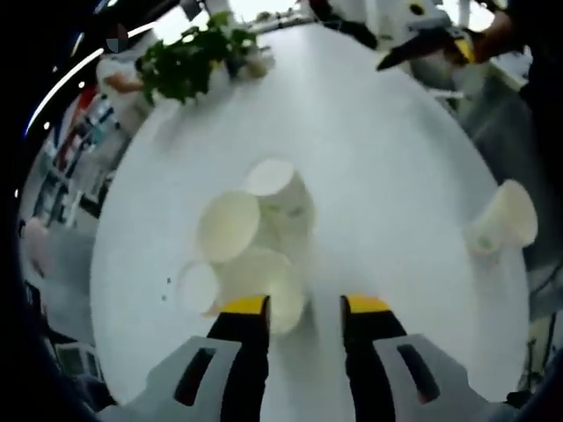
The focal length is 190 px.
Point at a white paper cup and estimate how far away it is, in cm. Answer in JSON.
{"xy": [274, 180], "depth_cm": 17.0}
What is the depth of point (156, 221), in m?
0.304
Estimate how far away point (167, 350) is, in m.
0.191
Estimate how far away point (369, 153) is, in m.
0.260
